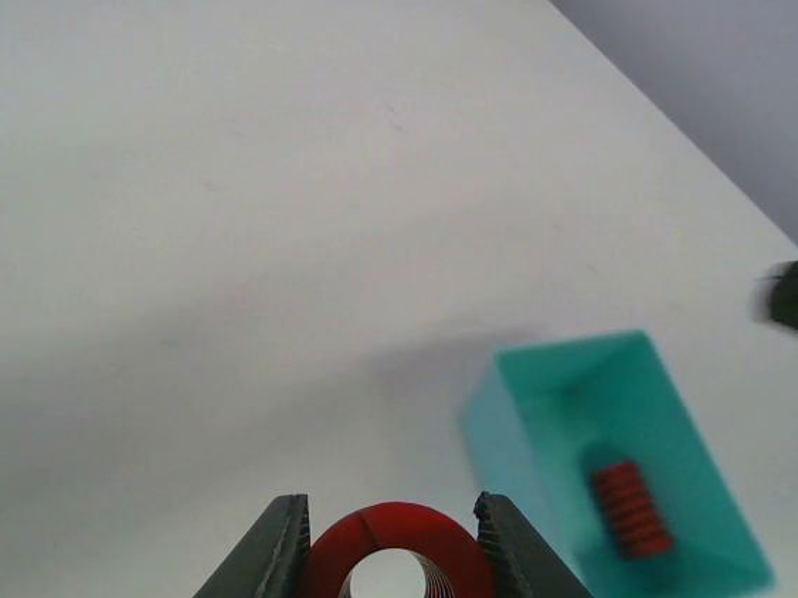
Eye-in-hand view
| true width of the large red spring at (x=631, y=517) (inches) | 1.2 |
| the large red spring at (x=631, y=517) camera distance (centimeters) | 31.3 |
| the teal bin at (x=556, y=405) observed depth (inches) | 14.2 |
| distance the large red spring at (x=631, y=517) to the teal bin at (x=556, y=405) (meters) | 0.081 |
